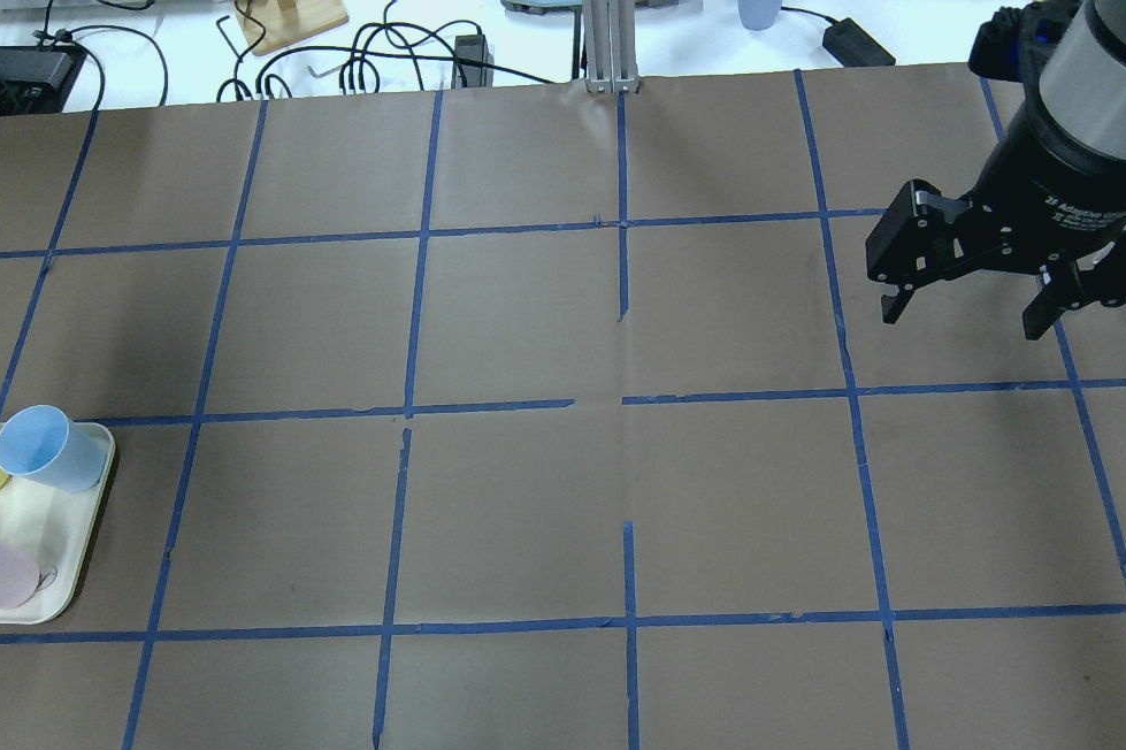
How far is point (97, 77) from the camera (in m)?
1.246
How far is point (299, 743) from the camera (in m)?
0.755
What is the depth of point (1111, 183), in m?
0.365
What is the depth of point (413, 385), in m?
0.906
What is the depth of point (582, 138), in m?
1.040
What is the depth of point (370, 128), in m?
1.068
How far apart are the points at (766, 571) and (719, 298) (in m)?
0.321
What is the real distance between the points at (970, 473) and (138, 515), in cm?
87.9
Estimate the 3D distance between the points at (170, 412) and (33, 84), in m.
0.701
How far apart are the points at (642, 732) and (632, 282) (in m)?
0.493
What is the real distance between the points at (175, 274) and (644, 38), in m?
0.746
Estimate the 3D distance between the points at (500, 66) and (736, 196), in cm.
46.4
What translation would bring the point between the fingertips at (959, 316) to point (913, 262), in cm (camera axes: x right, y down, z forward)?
-4.5, -2.8, -3.9
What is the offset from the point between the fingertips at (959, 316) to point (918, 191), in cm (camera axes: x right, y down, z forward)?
-6.0, -5.7, -8.7
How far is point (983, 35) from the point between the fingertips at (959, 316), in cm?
17.1
